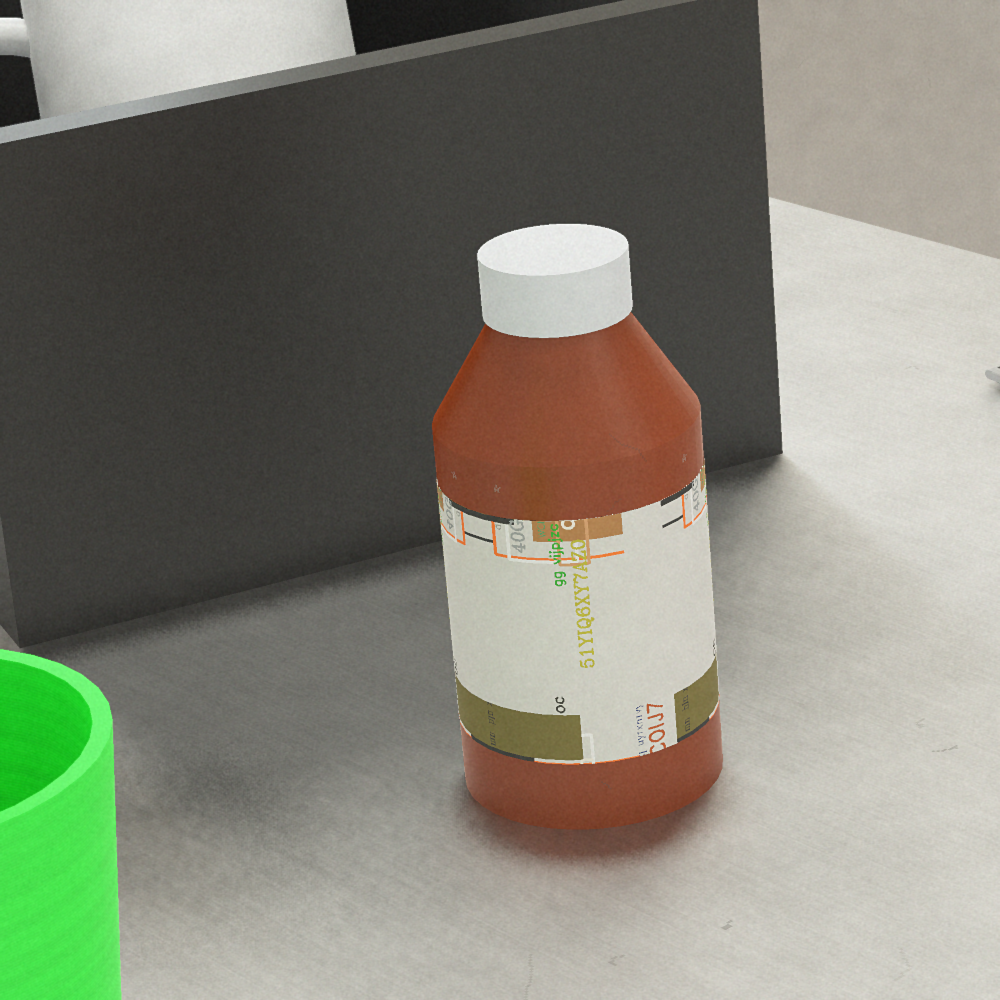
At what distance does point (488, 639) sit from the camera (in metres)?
0.75

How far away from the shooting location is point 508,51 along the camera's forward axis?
2.837ft

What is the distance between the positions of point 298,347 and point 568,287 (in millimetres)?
152

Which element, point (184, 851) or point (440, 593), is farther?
point (440, 593)

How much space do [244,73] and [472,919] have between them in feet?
0.99

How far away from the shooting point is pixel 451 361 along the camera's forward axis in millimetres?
886

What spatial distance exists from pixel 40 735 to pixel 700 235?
35.0cm

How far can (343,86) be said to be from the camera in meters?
0.85

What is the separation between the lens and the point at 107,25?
962mm

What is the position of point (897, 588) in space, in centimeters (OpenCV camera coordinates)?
(9.1, 2.0, 85.5)

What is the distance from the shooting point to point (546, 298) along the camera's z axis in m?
0.73

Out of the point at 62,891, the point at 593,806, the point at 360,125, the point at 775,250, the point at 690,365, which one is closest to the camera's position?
the point at 62,891

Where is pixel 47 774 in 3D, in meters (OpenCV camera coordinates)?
(-0.072, 0.043, 0.591)

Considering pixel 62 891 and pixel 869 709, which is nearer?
pixel 62 891

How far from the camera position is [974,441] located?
93.0cm

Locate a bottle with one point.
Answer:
(576, 546)

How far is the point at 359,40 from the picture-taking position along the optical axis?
1.11 metres

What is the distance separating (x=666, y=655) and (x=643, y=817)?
0.04 m
